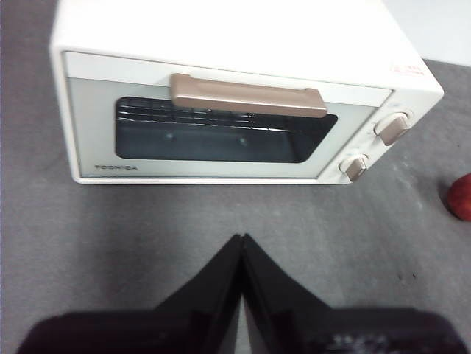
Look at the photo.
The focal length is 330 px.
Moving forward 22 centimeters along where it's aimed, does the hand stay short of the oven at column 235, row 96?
nope
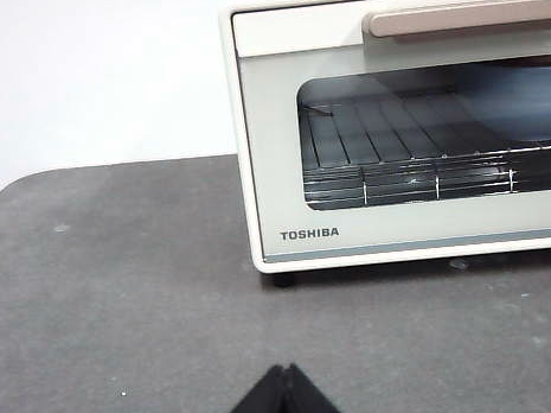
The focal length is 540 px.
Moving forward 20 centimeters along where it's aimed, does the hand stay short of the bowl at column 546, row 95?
yep
